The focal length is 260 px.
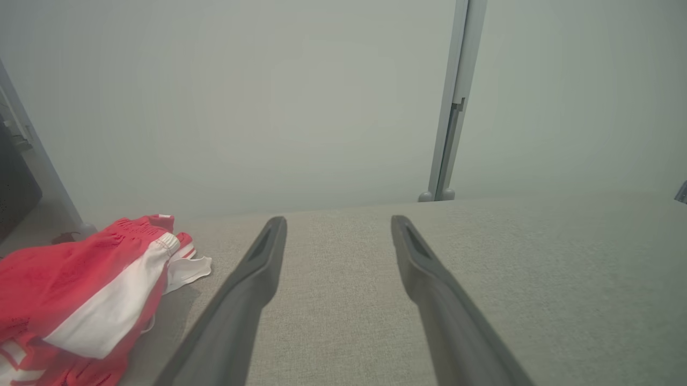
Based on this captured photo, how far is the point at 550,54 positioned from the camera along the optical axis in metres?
0.65

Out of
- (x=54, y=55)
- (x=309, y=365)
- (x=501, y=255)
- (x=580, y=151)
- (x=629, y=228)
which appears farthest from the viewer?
(x=580, y=151)

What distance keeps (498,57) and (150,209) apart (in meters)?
1.00

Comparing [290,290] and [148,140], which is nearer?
[290,290]

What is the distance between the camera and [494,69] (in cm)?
65.7

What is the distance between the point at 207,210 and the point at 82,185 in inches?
12.33

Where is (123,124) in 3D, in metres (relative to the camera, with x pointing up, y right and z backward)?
(0.189, -0.517, -0.602)

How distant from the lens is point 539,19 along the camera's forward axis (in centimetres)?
60.6

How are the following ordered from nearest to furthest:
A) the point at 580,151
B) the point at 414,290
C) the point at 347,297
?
the point at 414,290 → the point at 347,297 → the point at 580,151

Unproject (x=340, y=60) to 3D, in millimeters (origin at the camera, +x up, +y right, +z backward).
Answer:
(334, -6, -604)

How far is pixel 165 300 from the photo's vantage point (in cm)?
29.6

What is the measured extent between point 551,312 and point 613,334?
5.4 centimetres

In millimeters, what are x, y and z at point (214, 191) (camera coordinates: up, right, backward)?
(37, -349, -714)

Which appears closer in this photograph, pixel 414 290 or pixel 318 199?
pixel 414 290

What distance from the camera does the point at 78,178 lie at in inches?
25.34

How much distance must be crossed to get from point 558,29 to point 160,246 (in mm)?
930

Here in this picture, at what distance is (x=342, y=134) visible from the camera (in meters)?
0.69

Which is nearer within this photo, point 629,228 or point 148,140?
point 629,228

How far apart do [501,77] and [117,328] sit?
0.86m

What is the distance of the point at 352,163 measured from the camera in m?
0.73

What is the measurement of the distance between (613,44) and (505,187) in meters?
0.46

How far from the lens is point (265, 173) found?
711mm

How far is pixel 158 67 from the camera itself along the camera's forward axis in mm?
559
